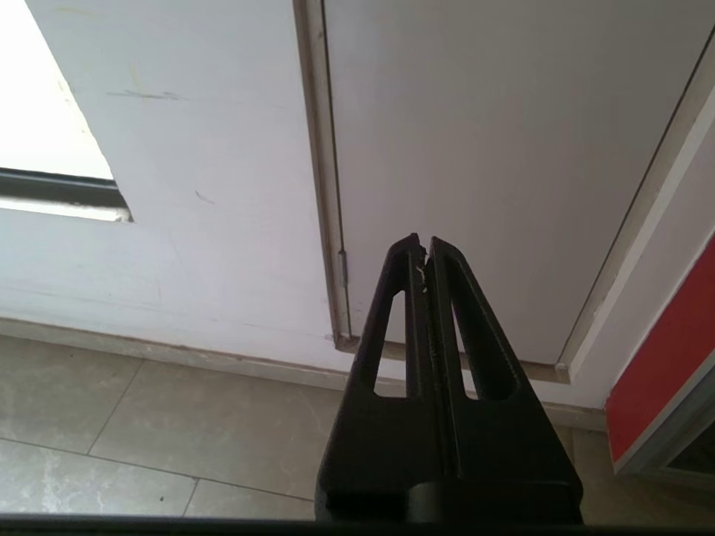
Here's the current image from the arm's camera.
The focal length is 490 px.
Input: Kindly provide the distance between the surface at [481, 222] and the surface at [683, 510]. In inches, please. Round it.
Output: 33 in
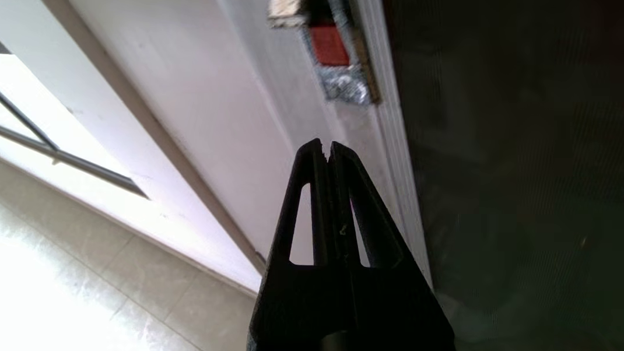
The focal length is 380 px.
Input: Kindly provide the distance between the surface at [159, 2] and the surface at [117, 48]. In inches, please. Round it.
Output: 9 in
